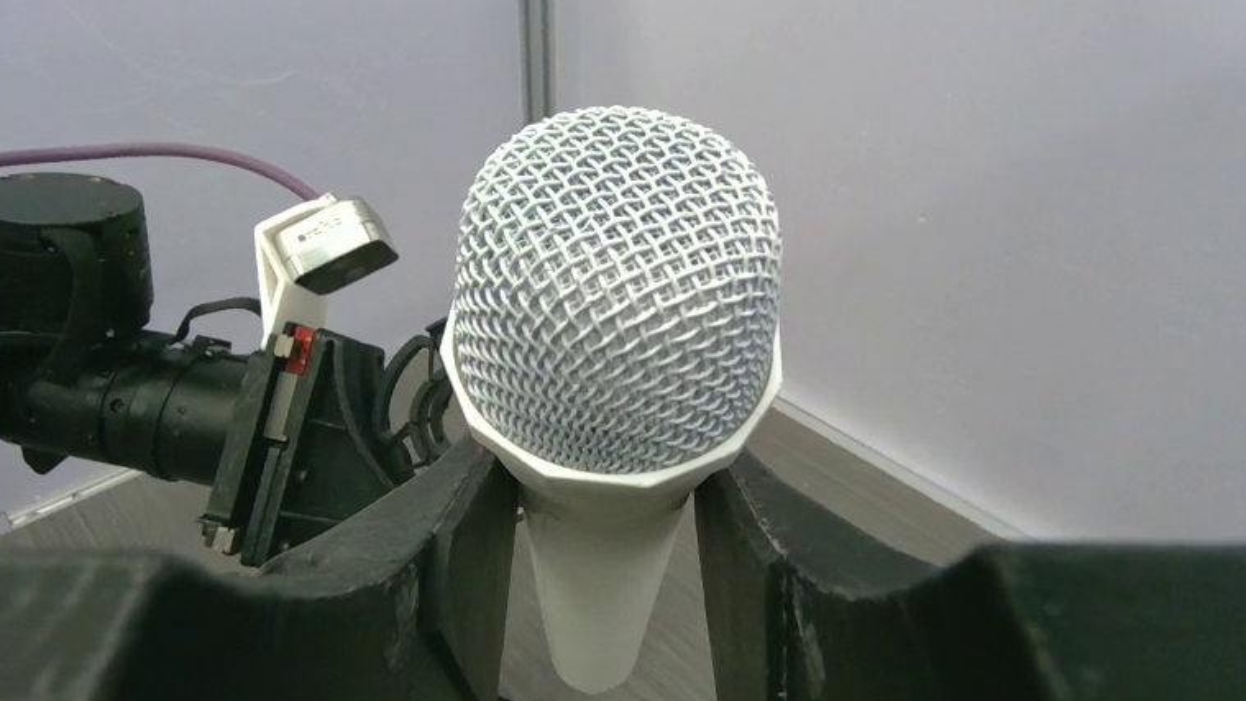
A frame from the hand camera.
Do you know how wide the white microphone is in millimetres?

44

please estimate depth for the white microphone
In millimetres, please.

84

